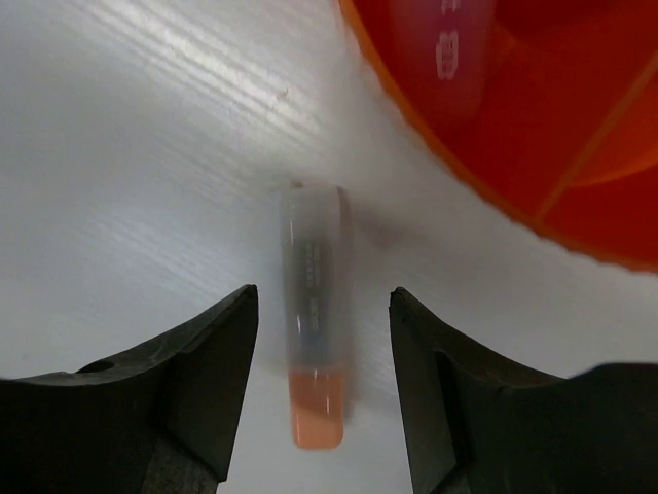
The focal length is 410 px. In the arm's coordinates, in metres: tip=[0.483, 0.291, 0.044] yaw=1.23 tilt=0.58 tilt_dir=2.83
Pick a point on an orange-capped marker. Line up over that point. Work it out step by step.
Orange-capped marker: pixel (314, 319)
Spot straight below the gripper: (324, 282)
Offset right in the picture ≈ -0.005 m
Offset up in the picture ≈ -0.017 m
Picture right, in the arm's axes = (cos(yaw), sin(yaw)) = (cos(1.23), sin(1.23)) = (0.334, 0.942)
Picture up, in the arm's axes = (-sin(yaw), cos(yaw)) = (-0.942, 0.334)
Move = offset right * picture right + offset up * picture up = -0.005 * (0.334, 0.942) + (-0.017) * (-0.942, 0.334) = (0.014, -0.010) m
New position = tip + move = (0.483, 0.291) + (0.014, -0.010) = (0.497, 0.281) m
Length of the move = sqrt(0.014^2 + (-0.010)^2) = 0.017 m
Lined up to begin with (within 0.02 m)? 0.017 < 0.02, so yes
